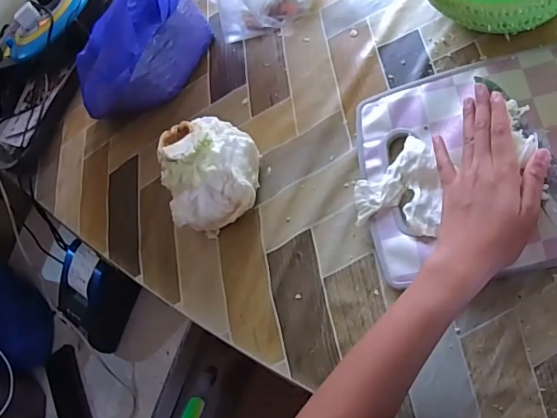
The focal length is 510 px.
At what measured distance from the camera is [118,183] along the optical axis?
0.648m

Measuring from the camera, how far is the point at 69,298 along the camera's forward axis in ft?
2.557

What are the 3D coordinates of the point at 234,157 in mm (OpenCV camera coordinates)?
(-45, -51, 507)

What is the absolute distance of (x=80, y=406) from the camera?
0.785 metres

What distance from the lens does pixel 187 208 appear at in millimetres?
511

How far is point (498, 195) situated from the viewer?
0.359m

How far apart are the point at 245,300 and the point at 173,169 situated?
0.146 meters

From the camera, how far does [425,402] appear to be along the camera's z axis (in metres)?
0.398

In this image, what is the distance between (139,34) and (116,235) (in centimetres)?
24.2

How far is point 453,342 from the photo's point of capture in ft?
1.335

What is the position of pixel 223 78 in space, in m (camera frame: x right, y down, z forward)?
(-0.075, -0.166, 0.642)

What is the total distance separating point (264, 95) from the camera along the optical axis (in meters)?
0.595

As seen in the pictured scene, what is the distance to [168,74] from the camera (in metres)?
0.621

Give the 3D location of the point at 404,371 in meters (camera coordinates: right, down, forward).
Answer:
(0.088, 0.119, 0.350)
